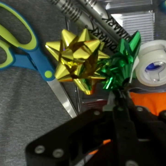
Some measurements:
What's the distance to the gold bow near [80, 56] from the camera position?
[1] 0.15 m
[2] 0.29 m
=> [1] 0.15 m
Give me the difference in range between the tape roll near [157, 66] and the green foil bow near [119, 66], the first being farther.
[1] 0.04 m
[2] 0.01 m
[3] 0.02 m
=> [1] 0.04 m
camera to the surface at [124, 77] distance pls
[1] 0.15 m
[2] 0.41 m
[3] 0.24 m
[4] 0.67 m
=> [1] 0.15 m
closest to cam between the surface at [161, 109] and the surface at [134, 144]?
[1] the surface at [134, 144]
[2] the surface at [161, 109]
=> [1] the surface at [134, 144]
If I'm looking through this camera, how far away is the surface at [68, 43]?
[1] 0.15 m
[2] 0.08 m
[3] 0.02 m
[4] 0.04 m
=> [1] 0.15 m
I need to know which of the surface at [150, 95] and the surface at [13, 53] is farther from the camera.
[1] the surface at [150, 95]
[2] the surface at [13, 53]
=> [2] the surface at [13, 53]
How far is the gold bow near [80, 56] away from the tape roll near [157, 66]?
[1] 0.10 m
[2] 0.20 m
=> [1] 0.10 m
distance from camera to the surface at [114, 94]?
[1] 0.08 m
[2] 0.22 m
[3] 0.11 m
[4] 0.16 m
=> [4] 0.16 m
